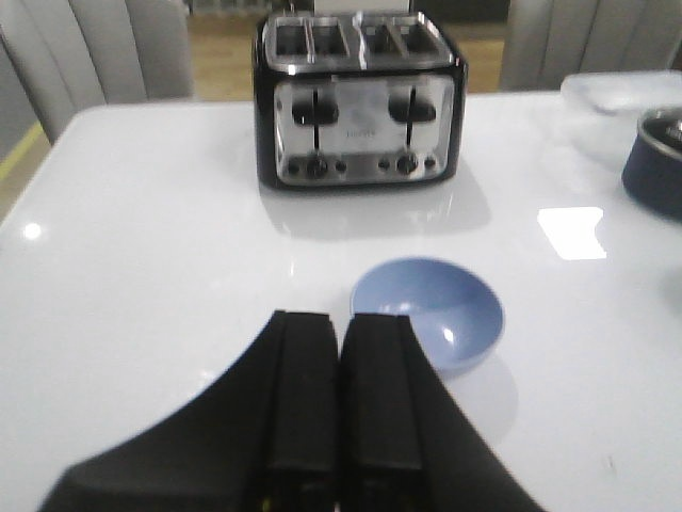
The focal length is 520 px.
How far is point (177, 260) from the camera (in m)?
0.583
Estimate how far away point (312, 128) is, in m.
0.620
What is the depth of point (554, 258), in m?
0.590
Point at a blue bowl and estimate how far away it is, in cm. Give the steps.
Position in the image: (428, 314)
Endpoints: (374, 266), (492, 347)
Apparent size = √((492 - 374)² + (347 - 266)²) = 143 px
Actual size ≈ 12.9 cm
Distance from the camera = focal length × actual size / apparent size = 520 × 12.9 / 143 = 46.9 cm
